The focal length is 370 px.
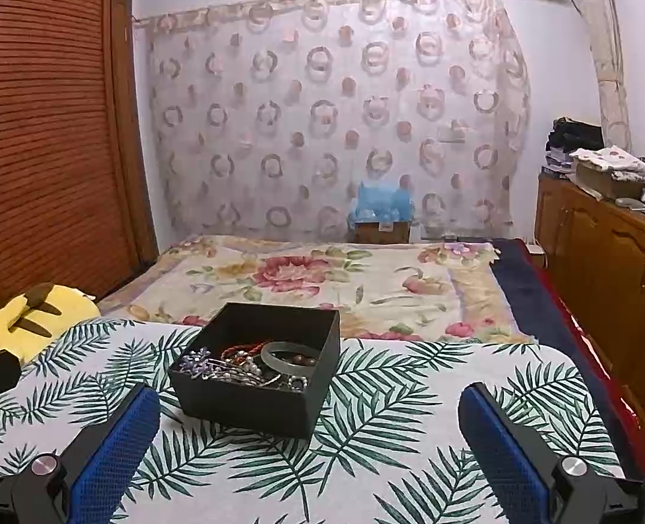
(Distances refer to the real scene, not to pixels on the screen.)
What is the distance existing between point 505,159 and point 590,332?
43.30 inches

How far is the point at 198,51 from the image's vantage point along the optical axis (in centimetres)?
195.4

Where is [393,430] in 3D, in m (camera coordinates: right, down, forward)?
(0.062, 0.143, 0.290)

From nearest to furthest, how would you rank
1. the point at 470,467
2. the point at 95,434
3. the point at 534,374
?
the point at 95,434 → the point at 470,467 → the point at 534,374

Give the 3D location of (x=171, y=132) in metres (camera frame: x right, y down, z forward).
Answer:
(-0.967, -0.854, 2.159)

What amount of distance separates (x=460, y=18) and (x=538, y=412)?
219.3 cm

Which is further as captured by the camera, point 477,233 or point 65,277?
point 477,233

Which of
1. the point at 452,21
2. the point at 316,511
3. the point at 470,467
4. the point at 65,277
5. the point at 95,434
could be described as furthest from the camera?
the point at 452,21

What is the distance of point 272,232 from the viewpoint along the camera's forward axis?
2327mm

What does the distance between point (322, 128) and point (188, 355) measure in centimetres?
196.5

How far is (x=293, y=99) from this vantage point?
6.642 ft

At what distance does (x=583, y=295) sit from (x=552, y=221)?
53.3cm

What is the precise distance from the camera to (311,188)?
7.228 ft

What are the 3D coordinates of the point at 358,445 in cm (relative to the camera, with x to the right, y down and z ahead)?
(3.0, 15.0, 27.7)

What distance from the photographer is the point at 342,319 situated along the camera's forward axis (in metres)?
0.99

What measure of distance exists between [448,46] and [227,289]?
70.39 inches

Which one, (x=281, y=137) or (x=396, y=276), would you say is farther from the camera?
(x=281, y=137)

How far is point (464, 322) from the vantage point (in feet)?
3.08

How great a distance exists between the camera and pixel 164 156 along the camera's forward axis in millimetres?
2222

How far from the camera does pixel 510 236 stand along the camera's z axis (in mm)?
2089

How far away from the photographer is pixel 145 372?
376mm

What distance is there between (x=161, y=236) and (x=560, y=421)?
2.53 m

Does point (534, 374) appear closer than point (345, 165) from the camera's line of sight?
Yes
